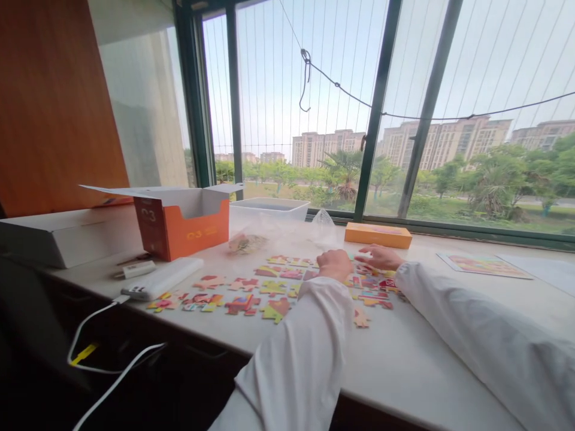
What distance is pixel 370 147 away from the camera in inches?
29.17

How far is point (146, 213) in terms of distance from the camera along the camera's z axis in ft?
1.714

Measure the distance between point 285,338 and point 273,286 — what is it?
0.640 ft

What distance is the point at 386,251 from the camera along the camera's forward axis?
47.4 centimetres

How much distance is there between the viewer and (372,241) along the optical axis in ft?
2.144

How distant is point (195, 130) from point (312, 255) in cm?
107.6

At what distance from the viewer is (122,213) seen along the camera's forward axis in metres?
0.692

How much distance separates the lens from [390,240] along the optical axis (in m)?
0.632

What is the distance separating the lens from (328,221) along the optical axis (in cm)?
75.9

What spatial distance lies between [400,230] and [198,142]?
3.883 ft

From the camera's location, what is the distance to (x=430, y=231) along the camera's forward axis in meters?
0.809

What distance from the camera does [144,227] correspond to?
1.817 ft

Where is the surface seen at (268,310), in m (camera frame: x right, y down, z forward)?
(-0.032, 0.226, 0.352)

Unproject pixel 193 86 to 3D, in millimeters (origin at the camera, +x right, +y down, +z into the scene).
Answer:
(-456, -840, 958)

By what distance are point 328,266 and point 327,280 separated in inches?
2.45

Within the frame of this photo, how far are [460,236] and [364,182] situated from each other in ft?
1.770

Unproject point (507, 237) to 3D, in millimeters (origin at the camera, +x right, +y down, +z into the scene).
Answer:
(922, 123, 713)
